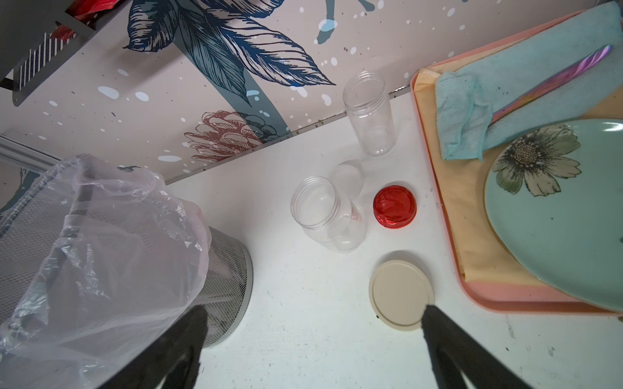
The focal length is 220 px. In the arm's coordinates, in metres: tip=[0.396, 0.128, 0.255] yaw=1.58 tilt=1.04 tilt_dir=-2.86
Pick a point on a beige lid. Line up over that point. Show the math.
Beige lid: pixel (401, 289)
Going straight down, the gripper lands at: (388, 322)
Error right in the image: about 0.022 m
Error up in the image: about 0.036 m
Image right, in the arm's axes = (cos(yaw), sin(yaw)) = (cos(1.58), sin(1.58)) = (-0.009, 1.000)
Image up, in the arm's axes = (-sin(yaw), cos(yaw)) = (-1.000, -0.009)
Move = error right * image right + error up * image up = 0.022 * (-0.009, 1.000) + 0.036 * (-1.000, -0.009) = (-0.036, 0.022) m
Target = tip + move = (0.396, 0.128) + (-0.036, 0.022) = (0.360, 0.150) m
Distance to move = sqrt((-0.036)^2 + 0.022^2) = 0.042 m
Already lined up (within 0.02 m)? 0.042 >= 0.02, so no
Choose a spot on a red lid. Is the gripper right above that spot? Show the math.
Red lid: pixel (394, 206)
Going straight down, the gripper lands at: (388, 322)
Error right in the image: about 0.032 m
Error up in the image: about 0.147 m
Image right, in the arm's axes = (cos(yaw), sin(yaw)) = (cos(1.58), sin(1.58)) = (-0.009, 1.000)
Image up, in the arm's axes = (-sin(yaw), cos(yaw)) = (-1.000, -0.009)
Move = error right * image right + error up * image up = 0.032 * (-0.009, 1.000) + 0.147 * (-1.000, -0.009) = (-0.147, 0.031) m
Target = tip + move = (0.396, 0.128) + (-0.147, 0.031) = (0.249, 0.159) m
Distance to move = sqrt((-0.147)^2 + 0.031^2) = 0.150 m
Lined up (within 0.02 m)? 0.150 >= 0.02, so no
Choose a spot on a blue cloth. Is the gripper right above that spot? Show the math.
Blue cloth: pixel (474, 91)
Going straight down, the gripper lands at: (388, 322)
Error right in the image: about 0.176 m
Error up in the image: about 0.291 m
Image right, in the arm's axes = (cos(yaw), sin(yaw)) = (cos(1.58), sin(1.58)) = (-0.009, 1.000)
Image up, in the arm's axes = (-sin(yaw), cos(yaw)) = (-1.000, -0.009)
Move = error right * image right + error up * image up = 0.176 * (-0.009, 1.000) + 0.291 * (-1.000, -0.009) = (-0.293, 0.173) m
Target = tip + move = (0.396, 0.128) + (-0.293, 0.173) = (0.103, 0.301) m
Distance to move = sqrt((-0.293)^2 + 0.173^2) = 0.340 m
Lined up (within 0.02 m)? 0.340 >= 0.02, so no
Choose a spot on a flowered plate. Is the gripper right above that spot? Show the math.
Flowered plate: pixel (555, 179)
Going straight down, the gripper lands at: (388, 322)
Error right in the image: about 0.217 m
Error up in the image: about 0.144 m
Image right, in the arm's axes = (cos(yaw), sin(yaw)) = (cos(1.58), sin(1.58)) = (-0.009, 1.000)
Image up, in the arm's axes = (-sin(yaw), cos(yaw)) = (-1.000, -0.009)
Move = error right * image right + error up * image up = 0.217 * (-0.009, 1.000) + 0.144 * (-1.000, -0.009) = (-0.146, 0.216) m
Target = tip + move = (0.396, 0.128) + (-0.146, 0.216) = (0.250, 0.344) m
Distance to move = sqrt((-0.146)^2 + 0.216^2) = 0.261 m
Lined up (within 0.02 m)? 0.261 >= 0.02, so no
